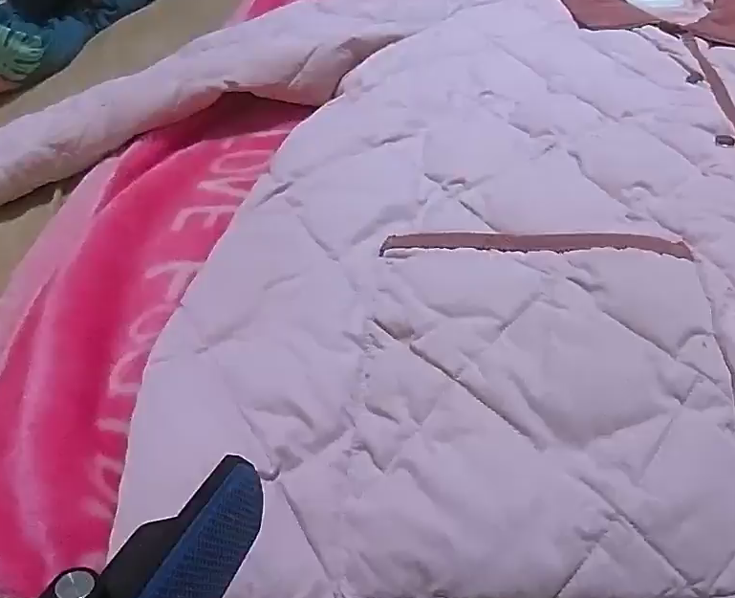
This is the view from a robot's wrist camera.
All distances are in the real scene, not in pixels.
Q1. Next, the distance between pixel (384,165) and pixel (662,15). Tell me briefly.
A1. I'd say 15.5 inches.

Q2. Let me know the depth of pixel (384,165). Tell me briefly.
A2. The depth is 12.7 inches.

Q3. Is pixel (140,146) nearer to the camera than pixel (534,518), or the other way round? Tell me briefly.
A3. Pixel (534,518) is in front.

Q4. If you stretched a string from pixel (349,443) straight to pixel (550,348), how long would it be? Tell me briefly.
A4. Around 3.3 inches.

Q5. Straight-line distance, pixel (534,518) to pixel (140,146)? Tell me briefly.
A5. Roughly 14.9 inches.

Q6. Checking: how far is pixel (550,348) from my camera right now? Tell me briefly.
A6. I'd estimate 8.5 inches.

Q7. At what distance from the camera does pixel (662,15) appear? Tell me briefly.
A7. That's 19.5 inches.

